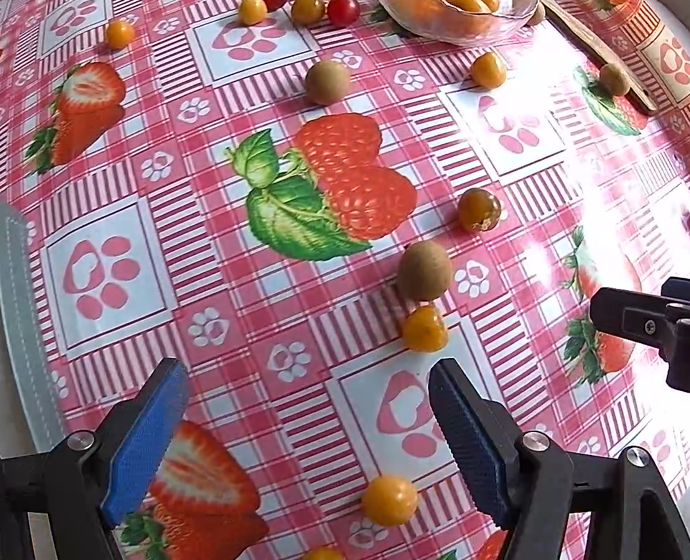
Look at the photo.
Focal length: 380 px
Question: Looking at this photo, what's the depth of the brown longan seen at x=424, y=270?
Answer: 16.3 cm

Question: The grey tray seen at x=12, y=284 — depth?
Answer: 14.0 cm

Question: depth from camera for point x=226, y=250
Answer: 17.9 cm

Question: Now find how far the grey tray seen at x=12, y=284 is from the orange cherry tomato seen at x=388, y=500.
Answer: 20.7 cm

Question: What is the distance between the camera and the orange cherry tomato seen at x=388, y=500?
Answer: 14.4 cm

